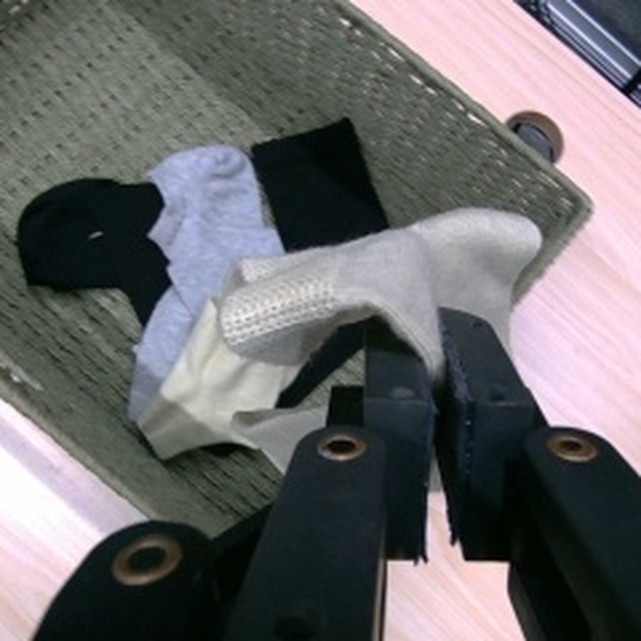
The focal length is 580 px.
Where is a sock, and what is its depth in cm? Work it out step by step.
Location: (84, 247)
Opposite edges: (20, 251), (161, 251)
Size in the image = 161 - 20 = 141 px
Physical size ~ 8.8 cm
Distance from the camera = focal length * physical size / size in the image = 580 * 8.8 / 141 = 36.2 cm
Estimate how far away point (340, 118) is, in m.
0.405
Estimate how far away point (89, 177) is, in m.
0.389
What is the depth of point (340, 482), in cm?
6.7
